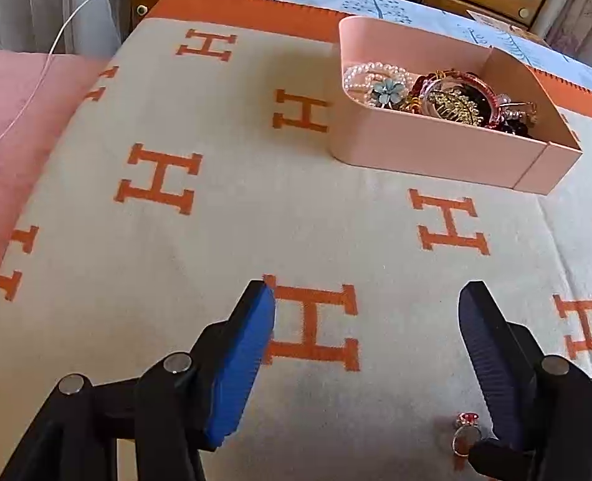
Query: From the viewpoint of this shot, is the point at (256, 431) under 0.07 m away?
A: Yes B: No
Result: B
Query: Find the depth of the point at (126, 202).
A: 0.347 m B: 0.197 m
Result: B
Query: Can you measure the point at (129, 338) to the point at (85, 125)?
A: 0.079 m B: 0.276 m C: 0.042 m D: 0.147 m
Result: D
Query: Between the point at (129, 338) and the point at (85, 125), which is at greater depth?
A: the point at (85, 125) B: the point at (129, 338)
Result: A
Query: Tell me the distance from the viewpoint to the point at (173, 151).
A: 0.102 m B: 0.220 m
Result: B
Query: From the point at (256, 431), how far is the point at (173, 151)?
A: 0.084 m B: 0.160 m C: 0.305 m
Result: B
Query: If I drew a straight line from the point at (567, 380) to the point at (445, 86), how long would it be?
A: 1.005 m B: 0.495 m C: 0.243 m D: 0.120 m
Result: C
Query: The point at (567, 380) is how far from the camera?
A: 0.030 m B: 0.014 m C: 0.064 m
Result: C
